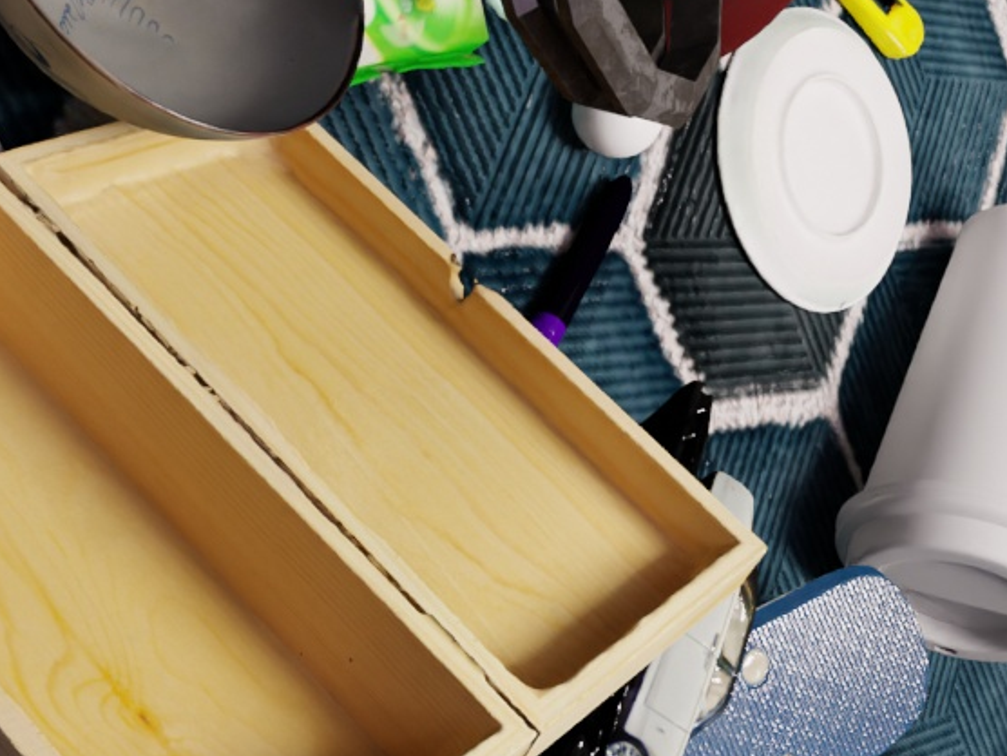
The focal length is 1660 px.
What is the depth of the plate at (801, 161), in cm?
84.6
